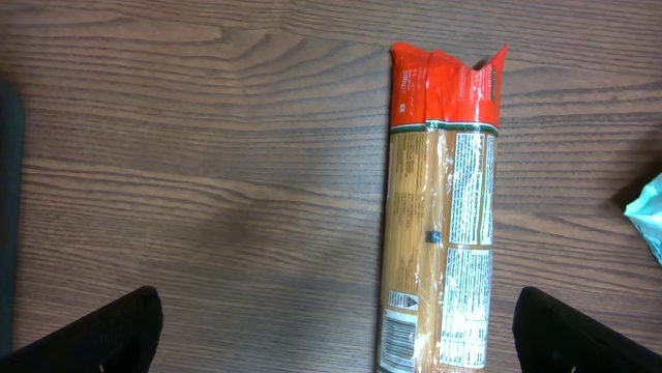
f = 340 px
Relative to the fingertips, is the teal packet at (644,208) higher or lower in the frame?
In the frame, the teal packet at (644,208) appears higher than the fingertips.
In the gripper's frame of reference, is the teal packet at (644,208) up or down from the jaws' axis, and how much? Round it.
Move 6 centimeters down.
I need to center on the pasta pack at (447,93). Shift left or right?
Right, that's it.
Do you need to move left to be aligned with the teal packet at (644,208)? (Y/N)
N
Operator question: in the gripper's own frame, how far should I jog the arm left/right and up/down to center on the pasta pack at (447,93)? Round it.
It's 8 centimeters right and 3 centimeters up in the gripper's frame.
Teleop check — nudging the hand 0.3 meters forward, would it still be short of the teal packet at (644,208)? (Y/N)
N
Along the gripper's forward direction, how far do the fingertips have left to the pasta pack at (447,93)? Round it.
17 centimeters more.
